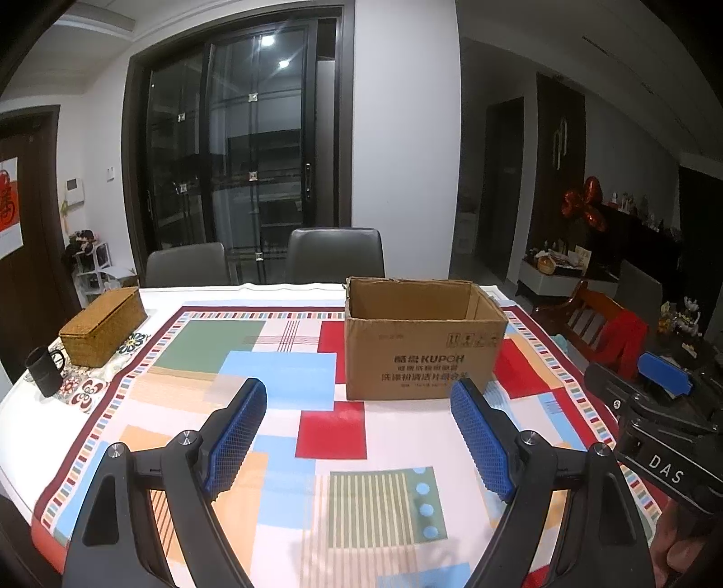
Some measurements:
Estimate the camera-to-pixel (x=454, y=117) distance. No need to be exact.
About 1173 mm.
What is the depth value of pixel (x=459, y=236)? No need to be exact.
About 3431 mm.
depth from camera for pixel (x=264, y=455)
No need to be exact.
About 318 mm.
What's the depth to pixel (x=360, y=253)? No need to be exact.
About 1050 mm.
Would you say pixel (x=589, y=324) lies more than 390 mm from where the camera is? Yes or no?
Yes.
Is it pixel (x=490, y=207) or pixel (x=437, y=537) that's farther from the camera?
Pixel (x=490, y=207).
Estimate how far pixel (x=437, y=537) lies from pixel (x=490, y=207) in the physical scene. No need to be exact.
About 3571 mm.
